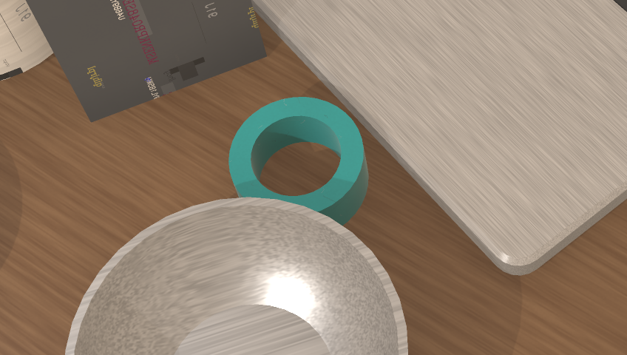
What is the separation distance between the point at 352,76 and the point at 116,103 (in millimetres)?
89

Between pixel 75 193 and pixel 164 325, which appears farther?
pixel 75 193

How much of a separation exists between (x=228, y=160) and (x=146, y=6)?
0.200ft

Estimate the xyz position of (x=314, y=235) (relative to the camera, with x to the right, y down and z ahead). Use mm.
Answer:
(0, 19, 458)

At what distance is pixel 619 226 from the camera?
47.5 centimetres

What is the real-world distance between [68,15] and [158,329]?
11.0 centimetres

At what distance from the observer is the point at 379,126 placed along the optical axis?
49.2cm

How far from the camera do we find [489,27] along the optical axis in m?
0.51

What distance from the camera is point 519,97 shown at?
490 millimetres

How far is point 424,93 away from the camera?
49.6 cm

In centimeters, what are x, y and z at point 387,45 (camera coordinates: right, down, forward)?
(2.7, -4.9, 50.7)

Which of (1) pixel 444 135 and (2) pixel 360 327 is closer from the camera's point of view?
(2) pixel 360 327

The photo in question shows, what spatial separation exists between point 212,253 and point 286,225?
2.9 cm

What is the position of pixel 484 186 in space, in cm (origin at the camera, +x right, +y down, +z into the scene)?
(5.9, 0.3, 47.5)

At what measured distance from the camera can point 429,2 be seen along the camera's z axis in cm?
51.4

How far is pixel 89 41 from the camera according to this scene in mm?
480

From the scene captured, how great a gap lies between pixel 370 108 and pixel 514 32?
6.1cm

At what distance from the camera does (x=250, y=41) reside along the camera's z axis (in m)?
0.51

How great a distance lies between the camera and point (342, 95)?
1.648ft

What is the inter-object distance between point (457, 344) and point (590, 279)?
0.166ft
